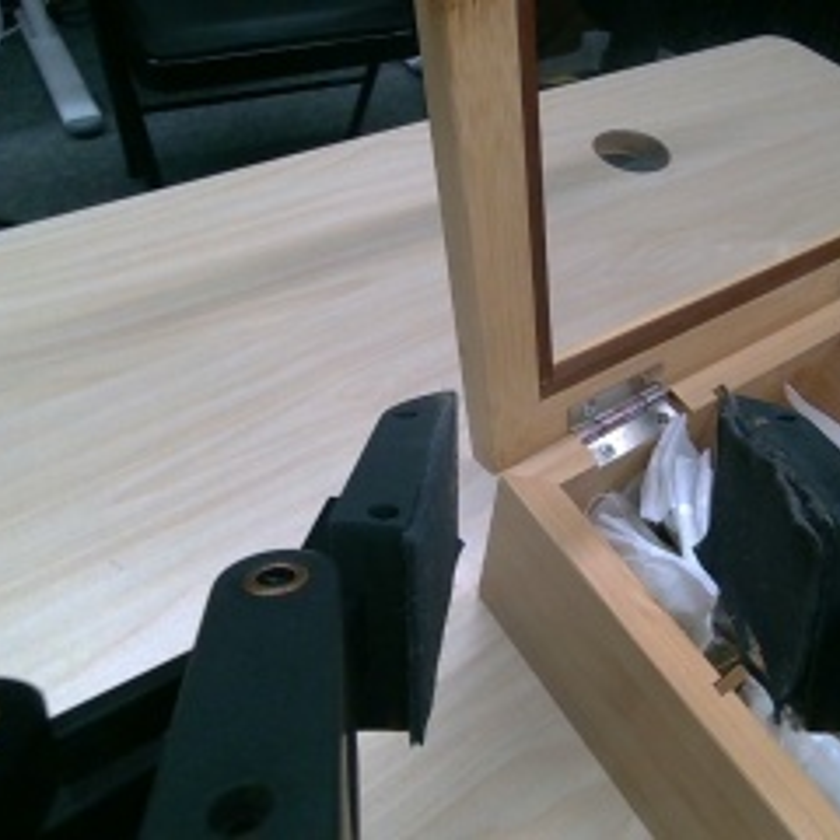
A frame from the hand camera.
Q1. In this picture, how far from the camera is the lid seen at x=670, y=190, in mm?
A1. 222 mm

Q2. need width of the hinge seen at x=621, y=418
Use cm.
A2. 1.9 cm

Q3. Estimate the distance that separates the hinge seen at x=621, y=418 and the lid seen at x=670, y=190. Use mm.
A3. 69 mm

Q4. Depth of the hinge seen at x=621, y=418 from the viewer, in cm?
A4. 23.4 cm

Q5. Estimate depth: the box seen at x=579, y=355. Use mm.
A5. 223 mm

